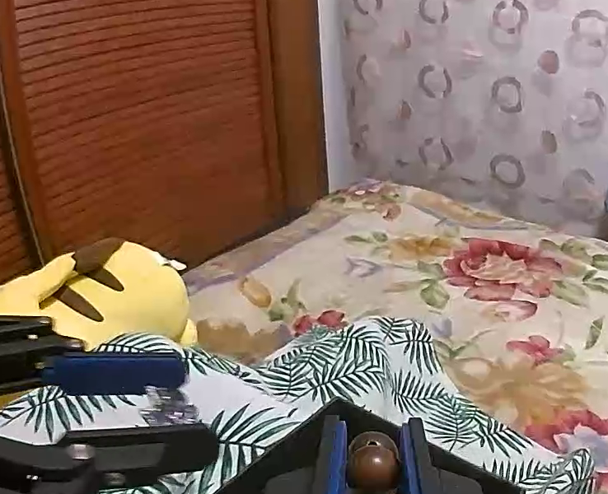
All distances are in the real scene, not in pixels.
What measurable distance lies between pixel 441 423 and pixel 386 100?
1.79m

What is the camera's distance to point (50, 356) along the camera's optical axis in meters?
0.19

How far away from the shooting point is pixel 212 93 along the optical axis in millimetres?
1208

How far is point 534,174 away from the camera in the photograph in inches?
75.18

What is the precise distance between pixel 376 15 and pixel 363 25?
3.18 inches

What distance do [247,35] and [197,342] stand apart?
816 millimetres

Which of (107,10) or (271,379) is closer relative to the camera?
(271,379)

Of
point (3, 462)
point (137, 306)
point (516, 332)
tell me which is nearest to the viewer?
point (3, 462)

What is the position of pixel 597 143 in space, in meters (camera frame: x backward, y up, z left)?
(-1.703, 0.433, -1.112)

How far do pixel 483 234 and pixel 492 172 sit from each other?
873 millimetres

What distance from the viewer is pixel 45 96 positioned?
0.86 metres

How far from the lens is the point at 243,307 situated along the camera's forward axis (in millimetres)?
970

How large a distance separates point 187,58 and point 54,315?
0.69 metres

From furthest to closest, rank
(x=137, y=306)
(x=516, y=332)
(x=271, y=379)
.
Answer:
(x=516, y=332)
(x=137, y=306)
(x=271, y=379)

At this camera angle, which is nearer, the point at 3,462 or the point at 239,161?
the point at 3,462

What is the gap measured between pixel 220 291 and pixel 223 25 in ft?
2.20

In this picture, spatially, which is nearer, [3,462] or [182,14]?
[3,462]

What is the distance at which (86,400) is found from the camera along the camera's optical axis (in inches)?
16.19

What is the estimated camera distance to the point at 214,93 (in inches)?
47.75

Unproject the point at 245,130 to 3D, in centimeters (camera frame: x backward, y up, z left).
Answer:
(-132.6, 31.0, 15.8)

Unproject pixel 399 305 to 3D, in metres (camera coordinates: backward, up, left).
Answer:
(-1.008, -0.116, -0.193)

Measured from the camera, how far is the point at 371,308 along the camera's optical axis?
1.01m

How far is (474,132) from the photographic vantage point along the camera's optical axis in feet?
6.58
